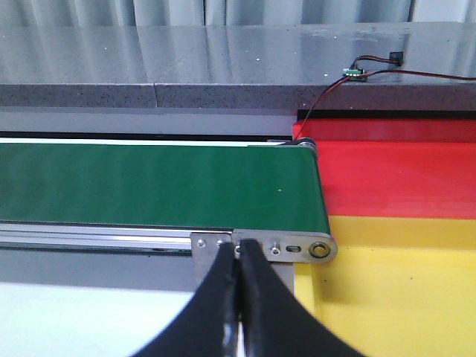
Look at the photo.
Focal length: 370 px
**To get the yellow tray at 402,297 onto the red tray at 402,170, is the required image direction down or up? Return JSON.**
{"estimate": "up"}

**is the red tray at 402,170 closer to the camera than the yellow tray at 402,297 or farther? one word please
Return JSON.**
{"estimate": "farther"}

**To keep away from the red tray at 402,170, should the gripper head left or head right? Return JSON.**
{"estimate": "left"}

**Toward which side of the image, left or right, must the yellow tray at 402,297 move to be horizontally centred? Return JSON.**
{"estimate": "left"}

